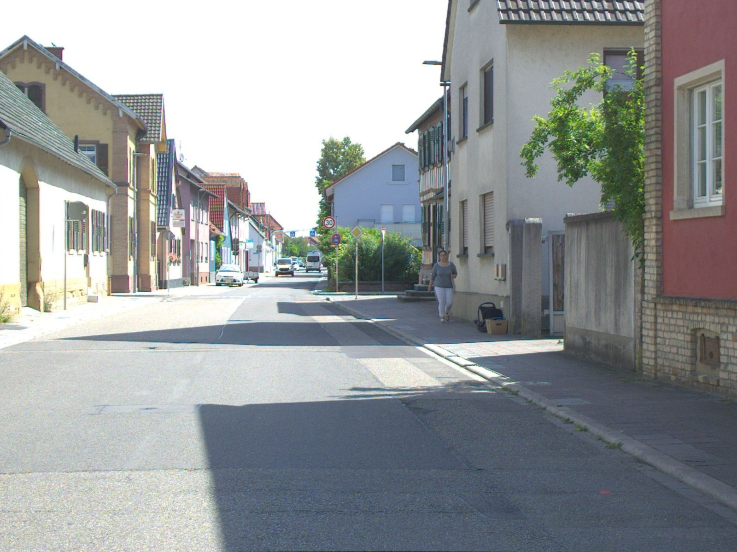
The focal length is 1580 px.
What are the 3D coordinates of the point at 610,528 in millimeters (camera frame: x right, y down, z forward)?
(1381, 1431, 9008)

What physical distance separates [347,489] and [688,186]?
8598mm

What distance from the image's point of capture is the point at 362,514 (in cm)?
931

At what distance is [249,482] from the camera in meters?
10.5

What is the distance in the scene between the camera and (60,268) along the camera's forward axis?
146 feet

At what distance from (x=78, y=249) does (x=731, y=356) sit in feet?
115

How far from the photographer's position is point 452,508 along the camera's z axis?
31.4 ft

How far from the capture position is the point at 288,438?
13.2 metres

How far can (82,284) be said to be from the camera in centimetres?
4949

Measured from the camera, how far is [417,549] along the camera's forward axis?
8.23 metres

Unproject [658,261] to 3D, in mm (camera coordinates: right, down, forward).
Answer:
(3415, -172, 18600)

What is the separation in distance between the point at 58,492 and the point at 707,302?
28.7 feet

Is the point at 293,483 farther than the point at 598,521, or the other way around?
the point at 293,483

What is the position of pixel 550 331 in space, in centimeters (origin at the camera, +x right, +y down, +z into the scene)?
(318, 97, 2761)

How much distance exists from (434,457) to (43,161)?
1214 inches

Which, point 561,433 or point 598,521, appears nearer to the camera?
point 598,521

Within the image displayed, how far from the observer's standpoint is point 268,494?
9.98 metres

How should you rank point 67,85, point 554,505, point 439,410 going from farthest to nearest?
point 67,85
point 439,410
point 554,505

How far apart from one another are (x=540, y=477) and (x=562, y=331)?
18.3 m

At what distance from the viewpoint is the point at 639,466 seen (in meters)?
11.7

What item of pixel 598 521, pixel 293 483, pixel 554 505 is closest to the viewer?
pixel 598 521

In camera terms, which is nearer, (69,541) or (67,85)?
(69,541)

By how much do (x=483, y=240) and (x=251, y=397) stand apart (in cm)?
1876
